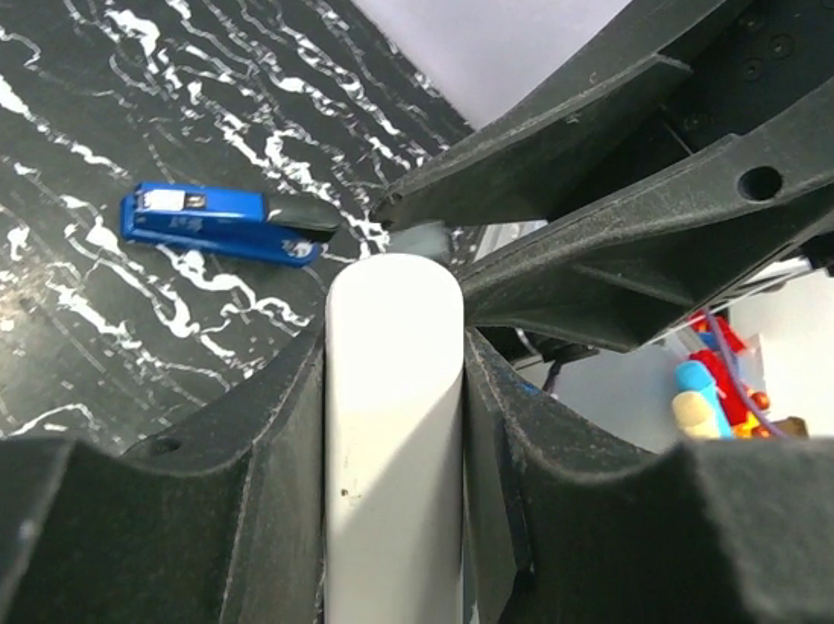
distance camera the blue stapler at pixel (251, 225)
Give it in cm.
About 42 centimetres.
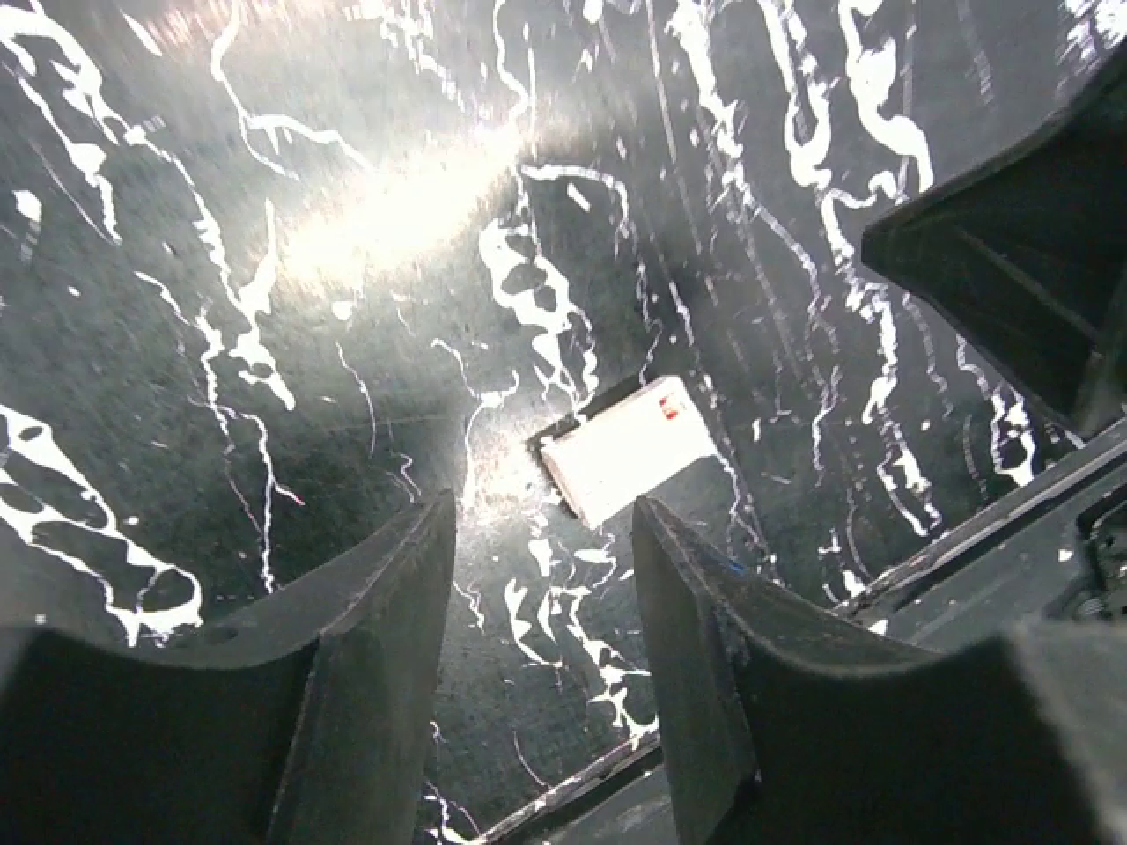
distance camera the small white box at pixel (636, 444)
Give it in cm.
About 24 centimetres.
